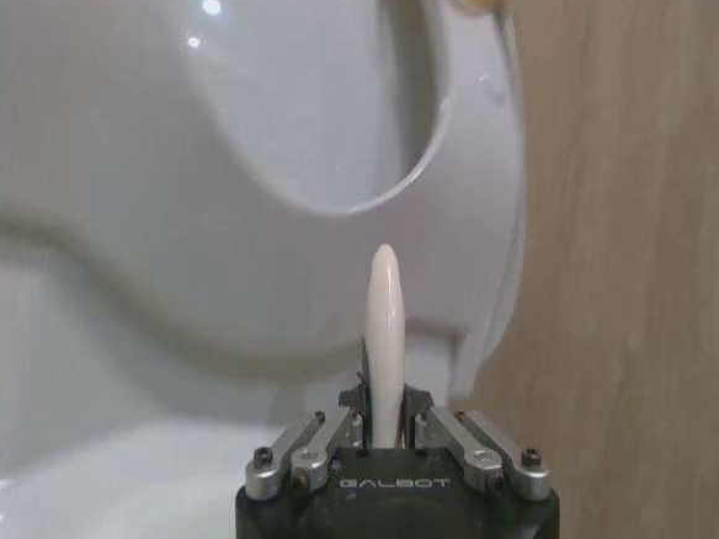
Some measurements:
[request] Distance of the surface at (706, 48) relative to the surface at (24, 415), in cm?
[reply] About 71.1 centimetres.
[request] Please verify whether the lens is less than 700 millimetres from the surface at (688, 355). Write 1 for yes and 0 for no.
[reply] 1
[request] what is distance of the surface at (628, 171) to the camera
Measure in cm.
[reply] About 46.8 centimetres.
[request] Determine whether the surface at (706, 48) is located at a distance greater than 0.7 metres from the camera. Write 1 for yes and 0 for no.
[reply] 0
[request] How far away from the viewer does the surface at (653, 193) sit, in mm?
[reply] About 445 millimetres.
